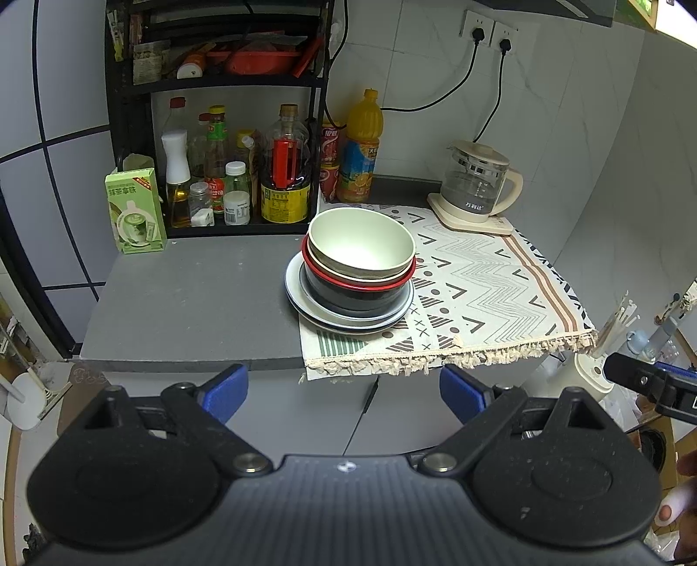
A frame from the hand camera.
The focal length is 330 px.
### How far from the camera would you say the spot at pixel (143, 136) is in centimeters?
Roughly 57.8 centimetres from the viewpoint.

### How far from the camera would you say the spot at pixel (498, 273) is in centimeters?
Roughly 65.9 centimetres from the viewpoint.

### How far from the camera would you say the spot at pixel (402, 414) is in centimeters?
Roughly 70.8 centimetres from the viewpoint.

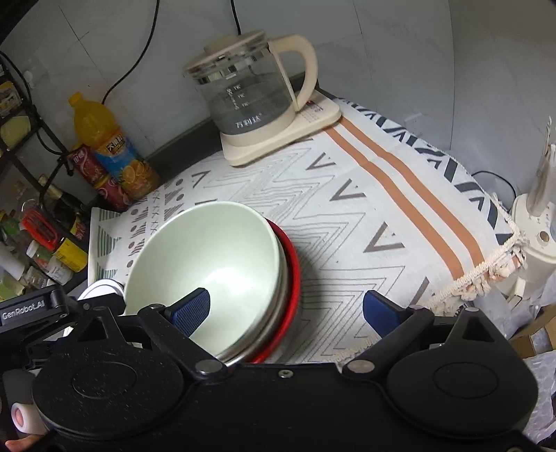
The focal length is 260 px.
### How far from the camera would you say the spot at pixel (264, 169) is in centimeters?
Roughly 40.9 centimetres from the viewpoint.

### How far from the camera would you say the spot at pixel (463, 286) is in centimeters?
Roughly 22.1 centimetres from the viewpoint.

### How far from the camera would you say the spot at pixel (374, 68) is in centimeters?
Roughly 57.4 centimetres from the viewpoint.

